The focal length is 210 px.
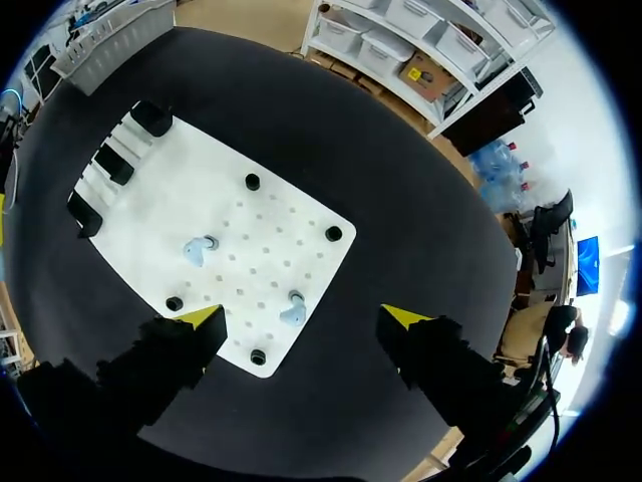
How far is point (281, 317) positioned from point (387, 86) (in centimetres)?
157.0

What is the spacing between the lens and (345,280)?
0.182 metres

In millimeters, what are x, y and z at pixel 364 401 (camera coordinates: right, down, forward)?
(59, 177, 168)

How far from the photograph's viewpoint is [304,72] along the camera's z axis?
21.5 cm

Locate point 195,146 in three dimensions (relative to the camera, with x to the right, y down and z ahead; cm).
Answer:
(-10.6, -8.2, 16.6)

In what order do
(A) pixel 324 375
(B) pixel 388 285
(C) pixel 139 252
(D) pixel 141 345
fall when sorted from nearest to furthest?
(D) pixel 141 345, (C) pixel 139 252, (A) pixel 324 375, (B) pixel 388 285

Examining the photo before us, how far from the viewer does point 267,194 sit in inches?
6.83

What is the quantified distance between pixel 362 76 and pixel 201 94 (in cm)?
149.7

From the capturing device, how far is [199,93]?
0.595 ft

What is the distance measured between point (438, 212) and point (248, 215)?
0.693 ft

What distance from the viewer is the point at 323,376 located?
0.165 meters

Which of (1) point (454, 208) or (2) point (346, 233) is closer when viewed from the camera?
(2) point (346, 233)

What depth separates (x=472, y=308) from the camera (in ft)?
0.708

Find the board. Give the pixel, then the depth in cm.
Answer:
(241,217), 16.6 cm

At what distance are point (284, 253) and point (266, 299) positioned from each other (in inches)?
1.58

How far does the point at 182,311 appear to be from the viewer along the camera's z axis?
144 millimetres

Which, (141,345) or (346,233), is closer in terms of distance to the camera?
(141,345)

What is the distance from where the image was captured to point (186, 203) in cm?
15.8
